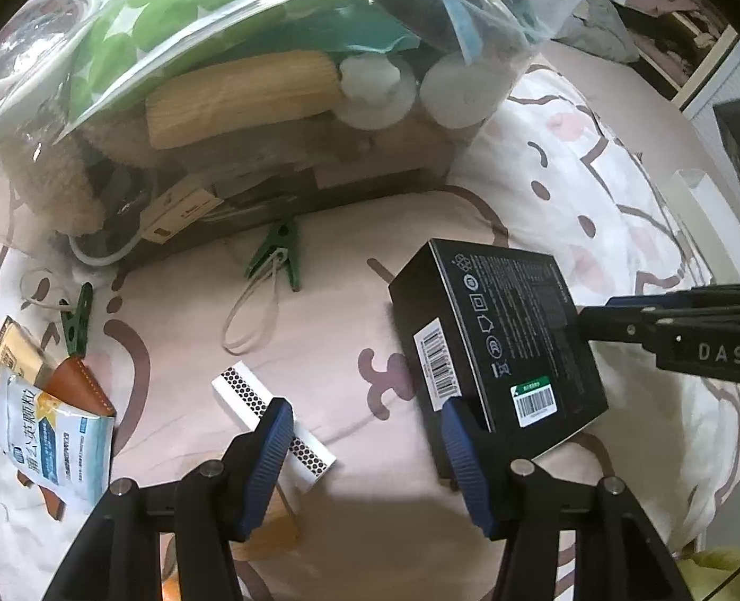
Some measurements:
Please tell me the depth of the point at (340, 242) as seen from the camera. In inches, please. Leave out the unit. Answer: 7.8
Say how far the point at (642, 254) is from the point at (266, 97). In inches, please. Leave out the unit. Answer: 13.4
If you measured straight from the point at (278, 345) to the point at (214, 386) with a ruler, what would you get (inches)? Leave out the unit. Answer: 1.7
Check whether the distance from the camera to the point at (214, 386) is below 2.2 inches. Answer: no
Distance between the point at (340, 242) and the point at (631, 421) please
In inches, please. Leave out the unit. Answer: 9.7
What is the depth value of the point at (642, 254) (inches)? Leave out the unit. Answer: 9.4
